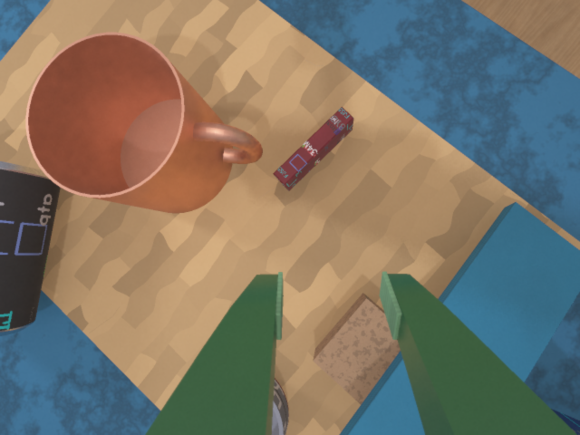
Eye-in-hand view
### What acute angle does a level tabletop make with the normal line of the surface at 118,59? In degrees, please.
0

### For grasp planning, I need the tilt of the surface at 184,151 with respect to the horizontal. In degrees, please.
90

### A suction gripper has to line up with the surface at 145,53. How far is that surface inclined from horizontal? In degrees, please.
90

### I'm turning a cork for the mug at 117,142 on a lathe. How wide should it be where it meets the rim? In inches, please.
3.3

